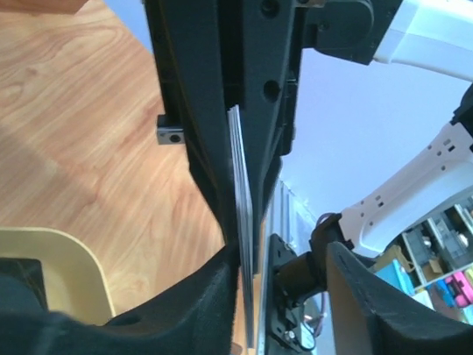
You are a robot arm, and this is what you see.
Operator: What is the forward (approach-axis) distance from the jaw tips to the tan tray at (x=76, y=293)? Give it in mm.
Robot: 40
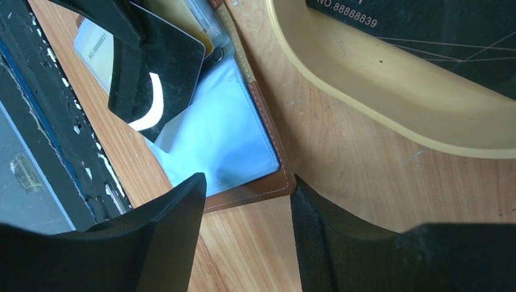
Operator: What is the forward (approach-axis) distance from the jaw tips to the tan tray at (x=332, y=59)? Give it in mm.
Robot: 21
